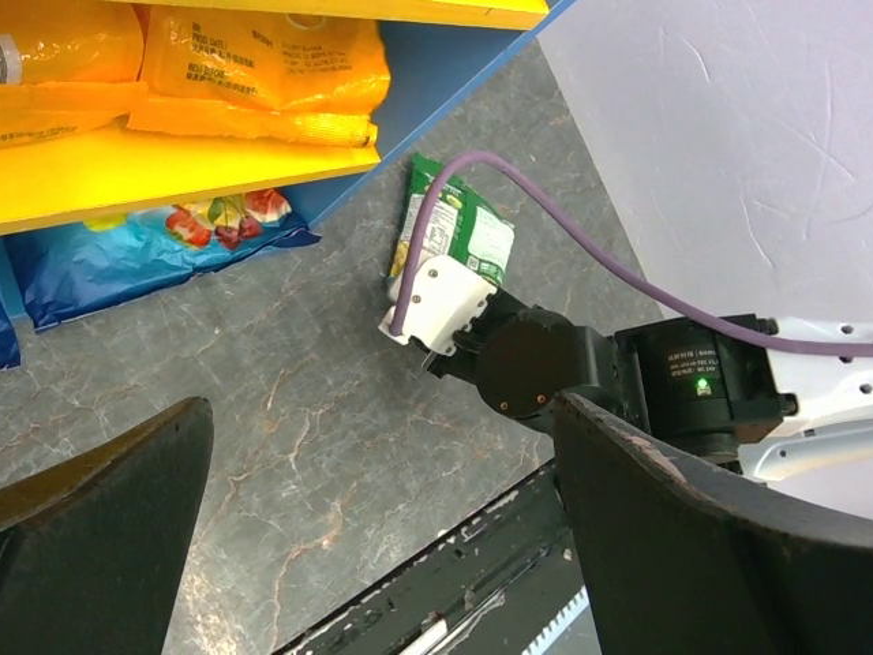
Q1. how far in front of the tool tip is the blue bag at (90, 265), along the approach
(A) 16.5 cm (B) 32.5 cm
A1. A

Q2. is the blue bag at (90, 265) more right than the gripper fingers
(A) Yes (B) No
A2. B

